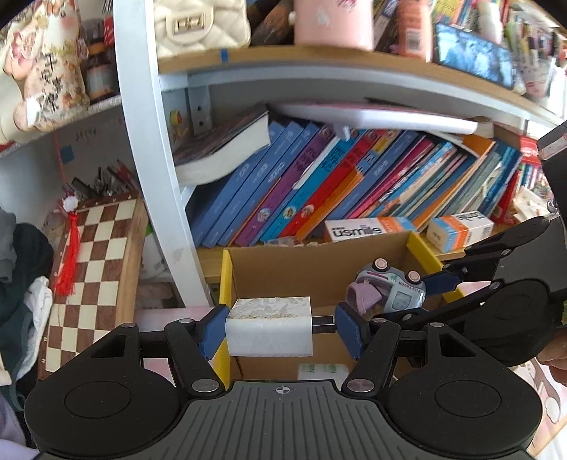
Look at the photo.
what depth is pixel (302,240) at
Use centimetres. 41.0 cm
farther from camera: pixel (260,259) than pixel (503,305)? Yep
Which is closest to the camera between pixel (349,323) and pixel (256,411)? Pixel (256,411)
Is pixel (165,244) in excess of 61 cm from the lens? Nope
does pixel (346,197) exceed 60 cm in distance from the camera Nope
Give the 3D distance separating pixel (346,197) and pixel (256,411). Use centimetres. 36.6 cm
